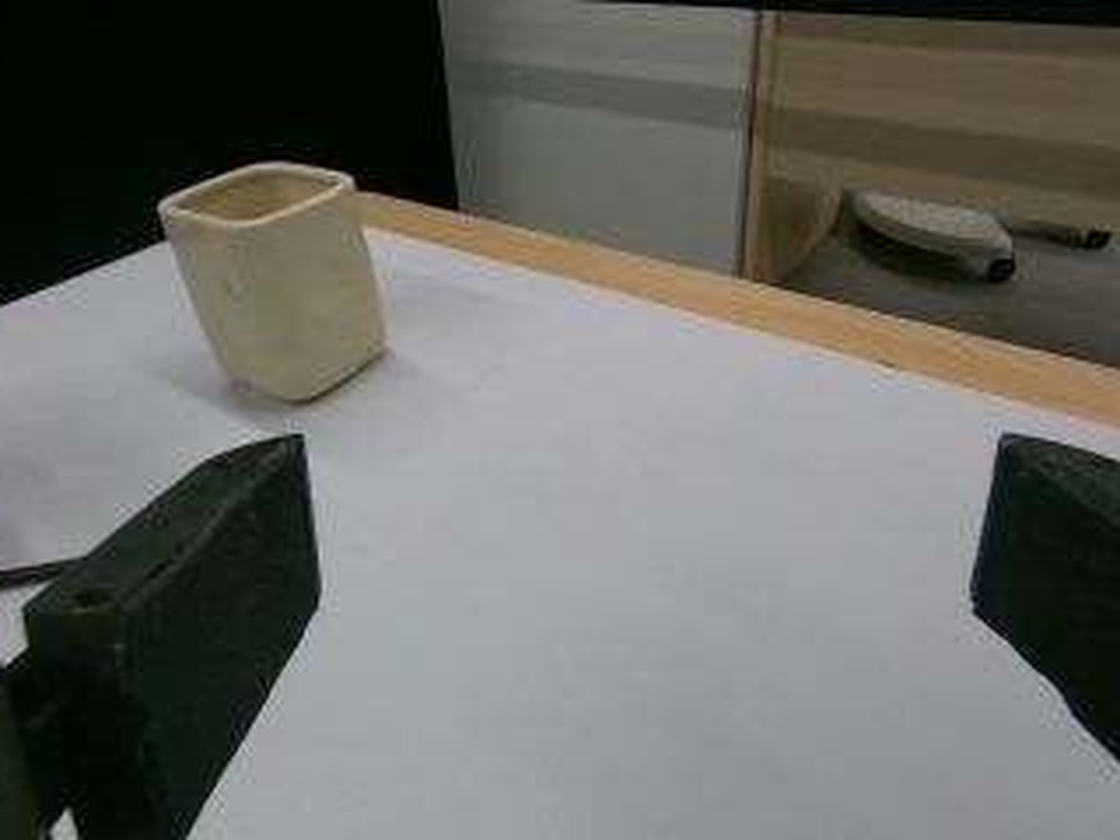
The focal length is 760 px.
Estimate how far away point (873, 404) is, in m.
0.40
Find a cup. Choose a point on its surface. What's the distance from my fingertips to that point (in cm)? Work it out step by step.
Where the fingertips would meet: at (636, 463), depth ~ 11.2 cm
Cup: at (264, 236), depth ~ 35.9 cm
Forward = object depth - fingertip depth = 35.9 - 11.2 = 24.7 cm
Right of the fingertips ~ -15.6 cm
Down from the fingertips ~ -9.3 cm
Distance = sqrt(forward**2 + right**2 + down**2) = sqrt(24.7**2 + (-15.6)**2 + (-9.3)**2) = 30.7 cm
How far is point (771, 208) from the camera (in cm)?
156.7
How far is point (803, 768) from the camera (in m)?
0.24
